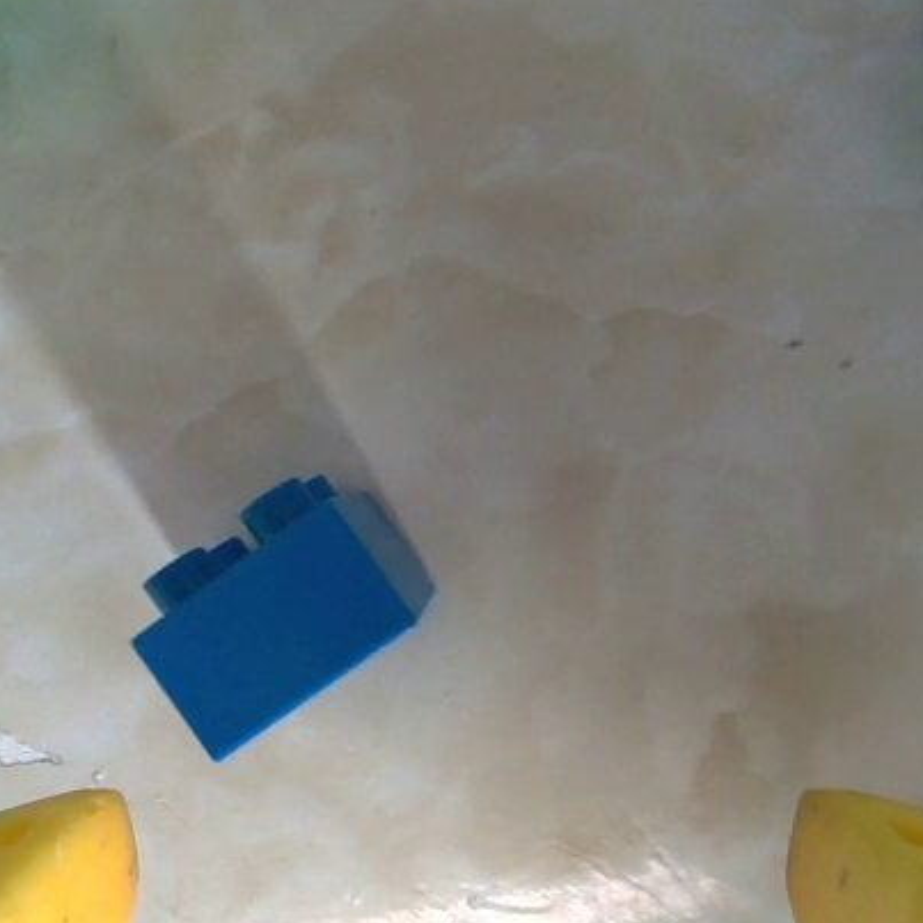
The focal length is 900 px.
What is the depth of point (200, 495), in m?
0.14
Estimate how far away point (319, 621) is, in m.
0.11
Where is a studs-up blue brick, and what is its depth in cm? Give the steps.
Location: (266, 624)
Endpoints: (231, 540), (332, 682)
Apparent size = √((332 - 231)² + (682 - 540)²) = 174 px
Real size ≈ 2.3 cm
Distance from the camera = focal length · real size / apparent size = 900 · 2.3 / 174 = 11.9 cm
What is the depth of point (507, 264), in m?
0.14
